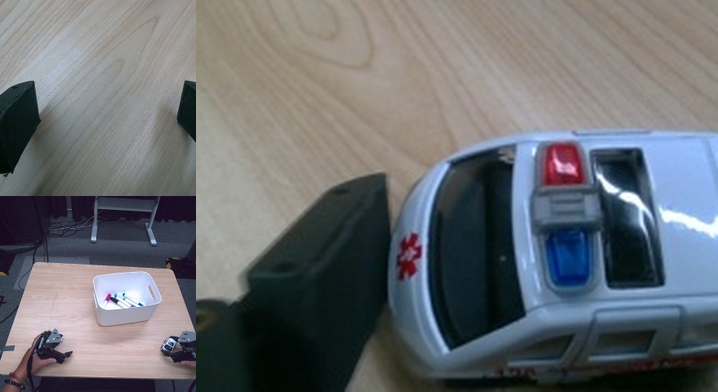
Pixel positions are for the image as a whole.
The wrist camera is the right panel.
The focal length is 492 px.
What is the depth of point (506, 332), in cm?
7.0
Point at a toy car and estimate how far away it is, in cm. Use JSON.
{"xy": [572, 252], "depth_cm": 7.0}
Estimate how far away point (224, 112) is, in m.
0.12
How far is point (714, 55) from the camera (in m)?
0.13
